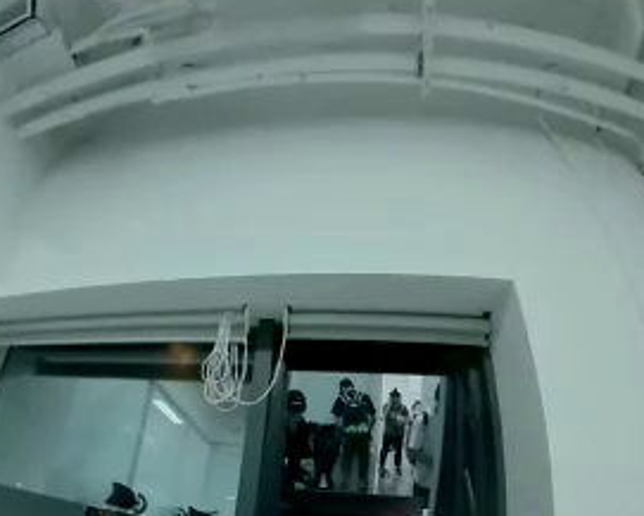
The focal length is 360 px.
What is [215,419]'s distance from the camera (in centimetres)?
124.7

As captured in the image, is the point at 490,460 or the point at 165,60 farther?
the point at 165,60

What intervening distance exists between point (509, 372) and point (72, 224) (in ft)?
5.76

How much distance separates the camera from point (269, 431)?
3.384 feet

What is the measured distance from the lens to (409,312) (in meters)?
1.25

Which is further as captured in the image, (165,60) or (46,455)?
(165,60)

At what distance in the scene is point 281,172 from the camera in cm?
152.7

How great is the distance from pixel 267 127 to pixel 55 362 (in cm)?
155.5

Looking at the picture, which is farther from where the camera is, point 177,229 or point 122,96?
point 122,96

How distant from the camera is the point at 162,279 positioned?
44.52 inches

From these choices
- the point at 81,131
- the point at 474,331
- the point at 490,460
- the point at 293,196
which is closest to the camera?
the point at 490,460

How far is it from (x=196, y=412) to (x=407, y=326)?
85.7 cm

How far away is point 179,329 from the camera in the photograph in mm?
1196

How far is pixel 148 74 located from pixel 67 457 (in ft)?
6.08

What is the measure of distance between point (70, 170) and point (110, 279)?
1036mm

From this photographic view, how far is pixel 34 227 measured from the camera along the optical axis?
55.69 inches

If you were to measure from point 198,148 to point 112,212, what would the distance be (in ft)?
1.71

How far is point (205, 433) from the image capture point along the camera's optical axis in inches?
47.58

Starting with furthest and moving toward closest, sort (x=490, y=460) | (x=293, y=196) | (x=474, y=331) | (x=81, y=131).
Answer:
(x=81, y=131)
(x=293, y=196)
(x=474, y=331)
(x=490, y=460)

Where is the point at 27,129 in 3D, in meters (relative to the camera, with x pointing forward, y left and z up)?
(1.573, 1.449, 0.817)

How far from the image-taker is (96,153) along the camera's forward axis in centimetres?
182.1

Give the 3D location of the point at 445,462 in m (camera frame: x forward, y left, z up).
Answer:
(1.203, -0.492, -0.692)

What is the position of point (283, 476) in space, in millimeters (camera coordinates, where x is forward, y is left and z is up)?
(1115, 97, -755)
